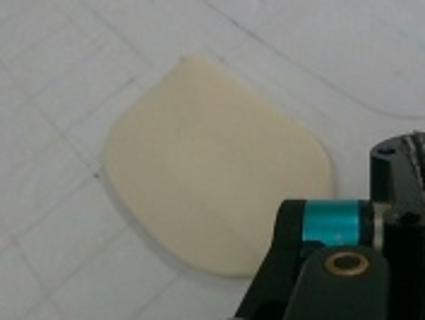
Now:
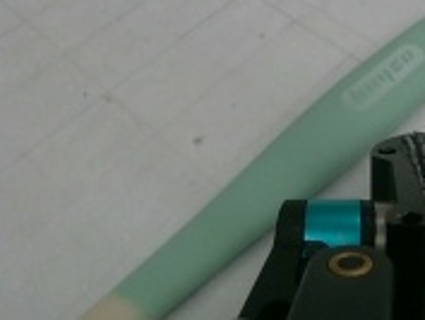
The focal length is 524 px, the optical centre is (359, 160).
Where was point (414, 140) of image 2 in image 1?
on the gripper
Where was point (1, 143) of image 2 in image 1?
out of view
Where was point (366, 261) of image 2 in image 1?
on the gripper
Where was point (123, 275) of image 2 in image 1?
out of view
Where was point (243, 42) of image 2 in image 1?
out of view
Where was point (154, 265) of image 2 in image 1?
out of view
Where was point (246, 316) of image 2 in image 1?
on the gripper
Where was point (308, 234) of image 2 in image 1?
on the gripper
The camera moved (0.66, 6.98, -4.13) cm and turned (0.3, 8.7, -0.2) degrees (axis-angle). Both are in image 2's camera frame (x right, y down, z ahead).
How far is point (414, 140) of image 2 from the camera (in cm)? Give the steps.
Same point in image 1: it moves with the camera, so can't triangulate
Depth by eye ≈ 9.5 cm
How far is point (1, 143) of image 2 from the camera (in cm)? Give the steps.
Same point in image 1: out of view, so can't triangulate
Depth by eye ≈ 12.2 cm
